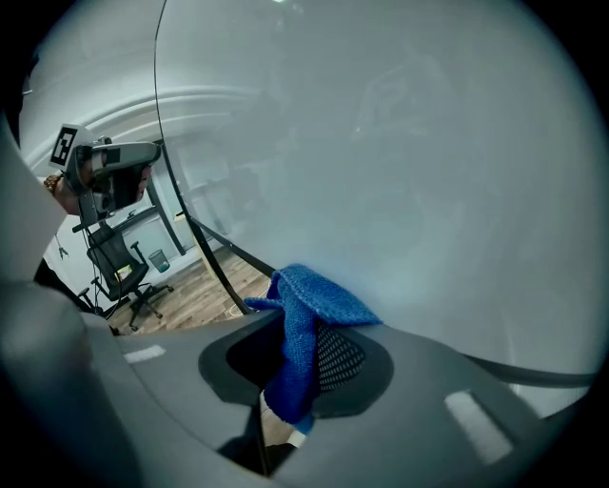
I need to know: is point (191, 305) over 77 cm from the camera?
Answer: Yes.
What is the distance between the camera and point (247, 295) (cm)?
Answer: Looks like 112.8 cm.
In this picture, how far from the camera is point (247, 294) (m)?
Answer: Roughly 1.133 m from the viewpoint.
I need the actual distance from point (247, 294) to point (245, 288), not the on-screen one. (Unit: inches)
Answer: About 3.6 in, straight-line.
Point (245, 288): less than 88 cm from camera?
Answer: No.
